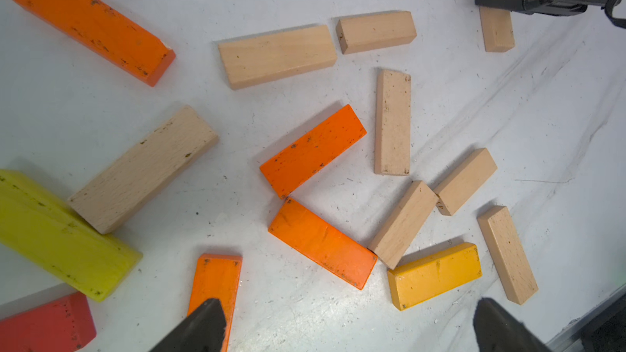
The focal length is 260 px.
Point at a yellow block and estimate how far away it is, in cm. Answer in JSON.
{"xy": [430, 276], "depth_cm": 23.1}
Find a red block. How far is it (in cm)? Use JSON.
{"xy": [29, 331], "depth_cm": 15.0}
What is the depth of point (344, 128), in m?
0.220
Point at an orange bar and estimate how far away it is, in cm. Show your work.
Position in the image: (307, 156)
Edge pixels: (270, 183), (358, 120)
Apparent span = √((358 − 270)² + (183 − 120)²) = 108 px
Real span ≈ 8.8 cm
Distance = focal length × real span ÷ apparent span = 260 × 8.8 ÷ 108 = 21.2 cm
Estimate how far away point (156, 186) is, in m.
0.175
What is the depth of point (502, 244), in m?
0.262
